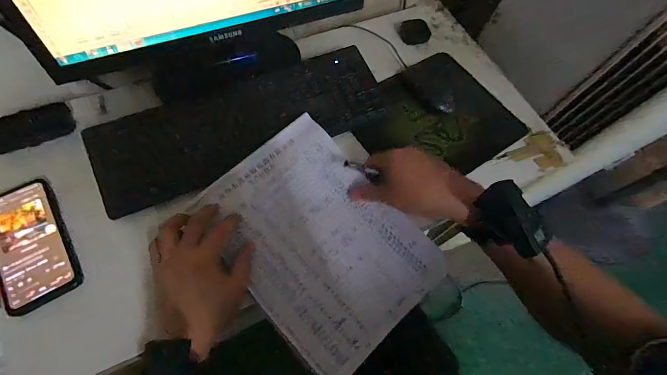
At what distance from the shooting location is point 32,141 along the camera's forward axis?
1.451ft

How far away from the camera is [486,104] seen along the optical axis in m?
0.564

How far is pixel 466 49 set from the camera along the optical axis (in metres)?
0.618

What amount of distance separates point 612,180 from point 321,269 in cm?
119.4

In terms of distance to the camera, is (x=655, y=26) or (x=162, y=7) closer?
(x=162, y=7)

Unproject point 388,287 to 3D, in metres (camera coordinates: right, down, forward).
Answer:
(0.068, 0.127, 0.419)

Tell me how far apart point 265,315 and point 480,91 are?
0.491 metres

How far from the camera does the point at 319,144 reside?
0.468 m

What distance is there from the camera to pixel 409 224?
438 mm

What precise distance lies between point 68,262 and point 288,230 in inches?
10.66

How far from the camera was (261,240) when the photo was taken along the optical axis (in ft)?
1.385

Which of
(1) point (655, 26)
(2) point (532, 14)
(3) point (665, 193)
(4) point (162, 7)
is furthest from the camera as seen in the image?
(3) point (665, 193)

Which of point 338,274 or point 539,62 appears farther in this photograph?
point 539,62

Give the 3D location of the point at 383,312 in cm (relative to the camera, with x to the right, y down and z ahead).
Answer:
(6.1, 15.6, 40.8)

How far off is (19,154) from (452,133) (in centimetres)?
62.8

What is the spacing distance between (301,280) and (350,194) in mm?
133

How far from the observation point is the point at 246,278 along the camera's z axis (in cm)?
39.3

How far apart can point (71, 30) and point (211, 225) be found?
10.85 inches

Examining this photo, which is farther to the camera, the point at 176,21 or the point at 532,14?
the point at 532,14

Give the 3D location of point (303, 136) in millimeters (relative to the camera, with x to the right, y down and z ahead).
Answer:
(-45, -72, 469)

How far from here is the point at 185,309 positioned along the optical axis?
340 millimetres

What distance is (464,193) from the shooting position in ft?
1.212

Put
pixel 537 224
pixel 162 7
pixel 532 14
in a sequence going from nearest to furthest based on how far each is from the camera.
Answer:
pixel 537 224 < pixel 162 7 < pixel 532 14
